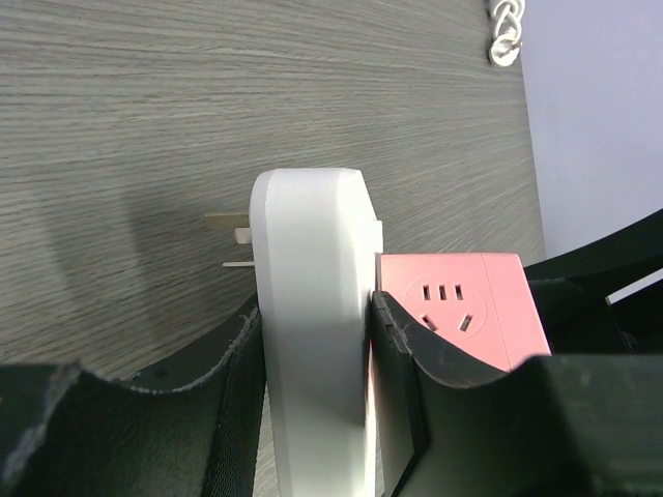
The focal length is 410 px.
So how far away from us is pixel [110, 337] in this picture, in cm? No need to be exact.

15 centimetres

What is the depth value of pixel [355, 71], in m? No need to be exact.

0.27 metres

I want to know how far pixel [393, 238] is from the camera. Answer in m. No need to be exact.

0.30 metres

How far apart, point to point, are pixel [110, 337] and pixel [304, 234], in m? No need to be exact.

0.09 metres

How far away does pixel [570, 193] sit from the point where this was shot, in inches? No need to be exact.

24 inches

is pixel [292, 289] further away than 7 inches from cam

No

